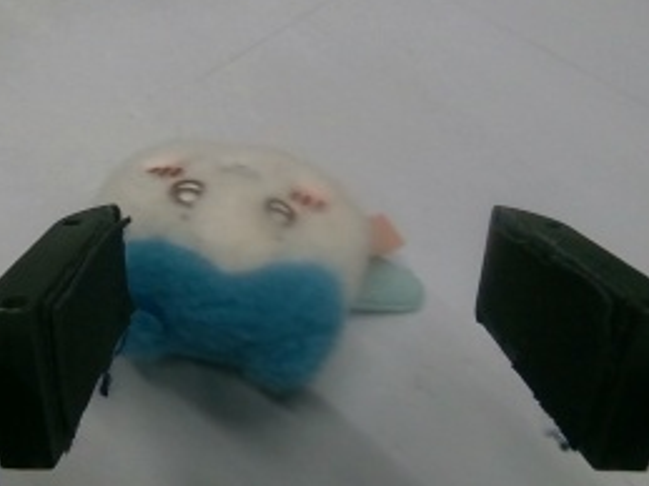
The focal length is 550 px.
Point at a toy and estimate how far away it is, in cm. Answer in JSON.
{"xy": [241, 266], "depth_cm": 11.2}
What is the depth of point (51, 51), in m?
0.187
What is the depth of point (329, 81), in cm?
20.3
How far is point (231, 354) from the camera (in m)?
0.112
